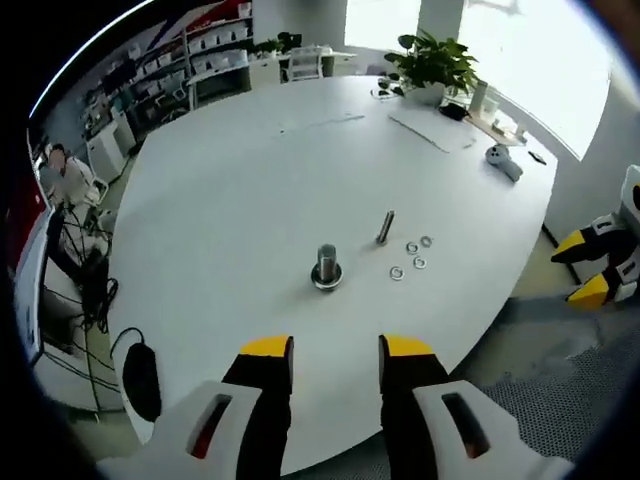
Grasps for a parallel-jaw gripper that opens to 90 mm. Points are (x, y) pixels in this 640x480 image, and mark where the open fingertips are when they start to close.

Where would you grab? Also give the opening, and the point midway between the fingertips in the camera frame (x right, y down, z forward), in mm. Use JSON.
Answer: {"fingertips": [[305, 267], [348, 265]], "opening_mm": 47, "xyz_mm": [-4, 26, 228]}

